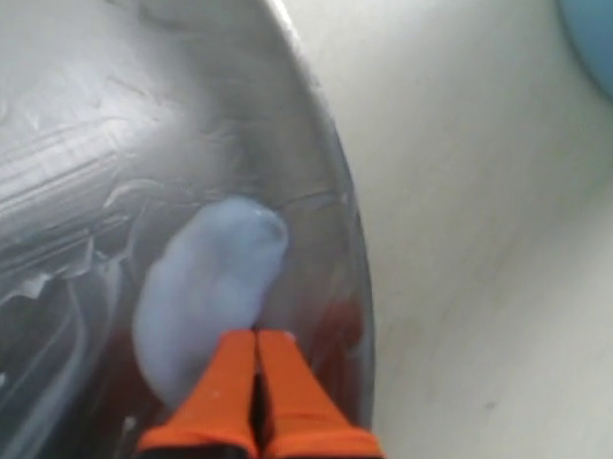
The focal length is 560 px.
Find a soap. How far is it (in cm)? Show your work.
Position in the image: (204, 290)
Edges: (138, 361), (275, 213)
Size in pixels = √((275 − 138)² + (361 − 213)²) = 202 px
Real size ≈ 4.4 cm
Depth = focal length × real size ÷ size in pixels = 560 × 4.4 ÷ 202 = 12.2 cm
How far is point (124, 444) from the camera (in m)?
0.119
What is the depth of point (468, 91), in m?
0.154
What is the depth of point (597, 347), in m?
0.169
